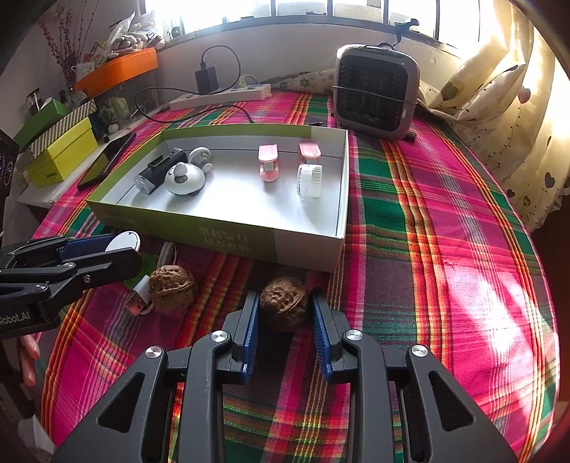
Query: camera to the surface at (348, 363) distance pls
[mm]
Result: Roughly 68 millimeters
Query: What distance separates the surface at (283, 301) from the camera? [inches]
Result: Roughly 4.1 inches
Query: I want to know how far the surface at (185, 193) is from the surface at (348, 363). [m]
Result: Roughly 0.187 meters
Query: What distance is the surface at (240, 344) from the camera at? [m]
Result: Roughly 0.074 meters
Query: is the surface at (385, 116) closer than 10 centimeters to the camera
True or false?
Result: False
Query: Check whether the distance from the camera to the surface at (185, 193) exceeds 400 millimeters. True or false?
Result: False
